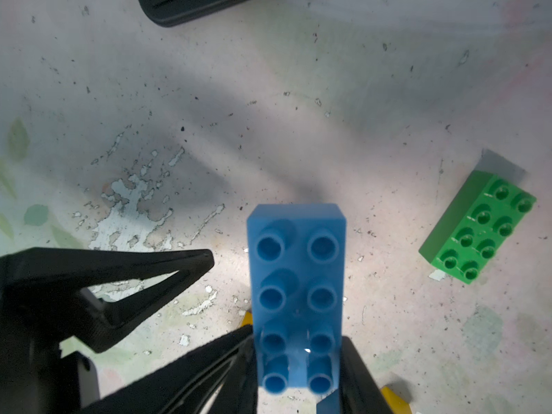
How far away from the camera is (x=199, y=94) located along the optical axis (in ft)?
0.545

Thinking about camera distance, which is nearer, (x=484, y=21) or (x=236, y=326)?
(x=484, y=21)

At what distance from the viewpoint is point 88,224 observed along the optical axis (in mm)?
203

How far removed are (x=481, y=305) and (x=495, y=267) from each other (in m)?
0.031

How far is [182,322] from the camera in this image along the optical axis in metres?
0.214

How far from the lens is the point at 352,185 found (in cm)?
16.6

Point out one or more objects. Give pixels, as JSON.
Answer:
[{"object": "blue oblong studded plastic brick", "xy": [296, 286]}]

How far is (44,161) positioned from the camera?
194mm

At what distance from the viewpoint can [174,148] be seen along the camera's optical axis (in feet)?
0.583

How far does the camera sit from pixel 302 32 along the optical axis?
14.8cm

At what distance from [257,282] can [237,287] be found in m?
0.126

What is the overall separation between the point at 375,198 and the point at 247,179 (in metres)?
0.095

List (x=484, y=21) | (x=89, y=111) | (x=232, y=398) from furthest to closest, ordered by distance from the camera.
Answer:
1. (x=89, y=111)
2. (x=484, y=21)
3. (x=232, y=398)

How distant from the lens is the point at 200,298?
20.5cm

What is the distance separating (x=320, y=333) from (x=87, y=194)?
208 mm

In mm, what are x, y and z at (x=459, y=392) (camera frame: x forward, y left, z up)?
(193, -165, -155)

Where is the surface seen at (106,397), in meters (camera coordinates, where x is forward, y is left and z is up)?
(0.069, 0.049, -0.051)

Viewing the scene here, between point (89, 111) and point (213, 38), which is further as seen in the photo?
point (89, 111)
